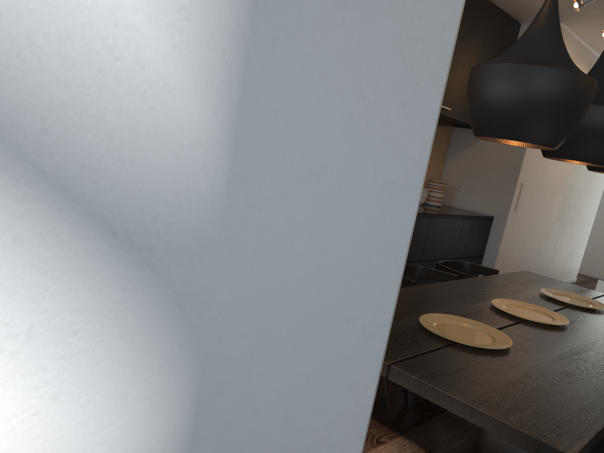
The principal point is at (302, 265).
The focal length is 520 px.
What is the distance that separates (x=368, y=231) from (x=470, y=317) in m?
2.15

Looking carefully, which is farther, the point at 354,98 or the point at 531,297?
the point at 531,297

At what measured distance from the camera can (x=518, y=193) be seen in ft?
17.6

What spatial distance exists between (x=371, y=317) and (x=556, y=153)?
7.61ft

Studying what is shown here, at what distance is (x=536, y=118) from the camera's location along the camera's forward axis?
1.66 metres

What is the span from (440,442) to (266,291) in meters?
2.56

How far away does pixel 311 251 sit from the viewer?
233 mm

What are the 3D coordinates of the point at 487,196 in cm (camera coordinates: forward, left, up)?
(548, -195, 72)

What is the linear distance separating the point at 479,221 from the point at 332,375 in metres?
5.28

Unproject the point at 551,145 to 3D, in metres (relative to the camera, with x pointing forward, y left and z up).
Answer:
(1.74, -0.83, 0.40)

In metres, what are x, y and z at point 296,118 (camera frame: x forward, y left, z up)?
(0.20, 0.00, 0.06)

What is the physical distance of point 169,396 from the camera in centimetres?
20

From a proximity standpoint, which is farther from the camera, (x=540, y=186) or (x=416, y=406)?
(x=540, y=186)

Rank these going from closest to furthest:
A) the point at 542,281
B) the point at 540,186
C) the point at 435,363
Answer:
1. the point at 435,363
2. the point at 542,281
3. the point at 540,186

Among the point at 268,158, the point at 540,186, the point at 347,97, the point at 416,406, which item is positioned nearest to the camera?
the point at 268,158

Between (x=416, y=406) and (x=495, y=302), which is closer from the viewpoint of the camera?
(x=495, y=302)

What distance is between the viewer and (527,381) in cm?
166

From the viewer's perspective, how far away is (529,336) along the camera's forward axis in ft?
7.06

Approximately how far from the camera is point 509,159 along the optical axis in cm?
530

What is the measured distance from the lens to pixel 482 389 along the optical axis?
5.04 ft

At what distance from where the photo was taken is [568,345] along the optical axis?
2127 millimetres

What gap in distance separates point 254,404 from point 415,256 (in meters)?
4.42

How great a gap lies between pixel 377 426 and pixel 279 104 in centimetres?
256
